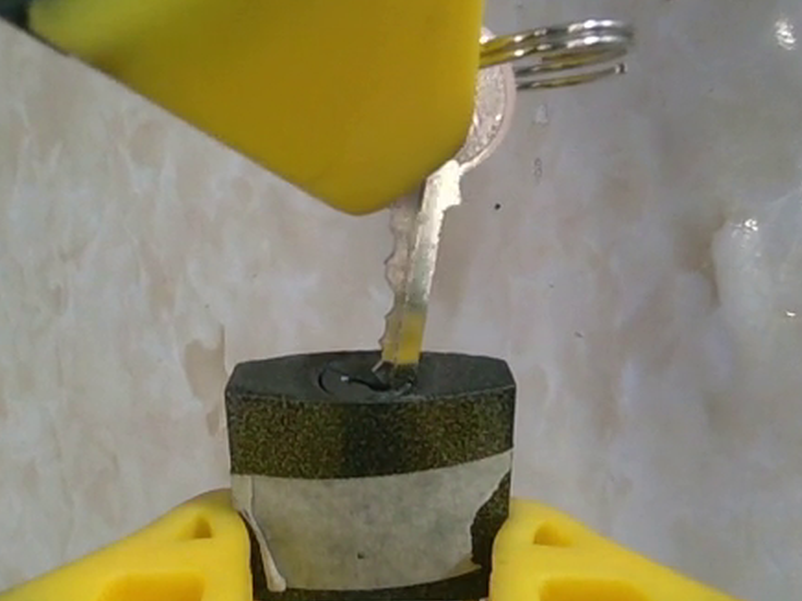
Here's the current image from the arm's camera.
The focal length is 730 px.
(1) Using screen coordinates where y increases downward, is the dy needed to move a cursor from the dark padlock to the key at pixel (417, 214) positive or negative?
Solution: Negative.
(2) Scanning the photo bottom row first and moving up, which gets encountered earlier, the dark padlock or the key at pixel (417, 214)?
Solution: The dark padlock.
